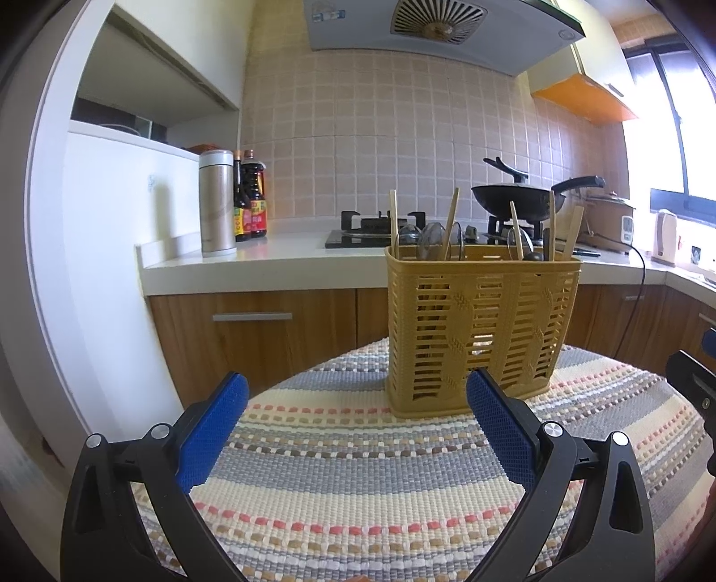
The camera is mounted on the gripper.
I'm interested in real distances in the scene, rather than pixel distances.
how far apart the spot at pixel (279, 87) and the spot at pixel (554, 378)
Answer:
116 cm
If I drew a straight line from the spot at pixel (559, 317) to the spot at pixel (424, 121), how long would it be?
Answer:
94 cm
Is the spot at pixel (261, 433) less than 10 cm from the camera?
Answer:
no
From this vantage point, how far off is the spot at pixel (559, 317)?
Answer:
21 cm
